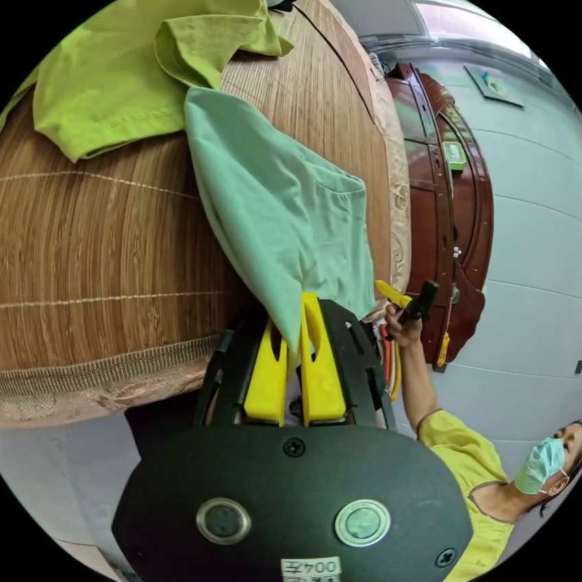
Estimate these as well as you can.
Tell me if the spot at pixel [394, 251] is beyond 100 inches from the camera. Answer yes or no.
no
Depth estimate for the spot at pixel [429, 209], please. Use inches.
58.6 inches
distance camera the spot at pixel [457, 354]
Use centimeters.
157.8 centimeters
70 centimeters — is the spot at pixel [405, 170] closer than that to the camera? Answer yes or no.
no
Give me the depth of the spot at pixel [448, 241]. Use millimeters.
1458 millimeters
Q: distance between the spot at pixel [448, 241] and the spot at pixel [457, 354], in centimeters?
123.4 centimeters
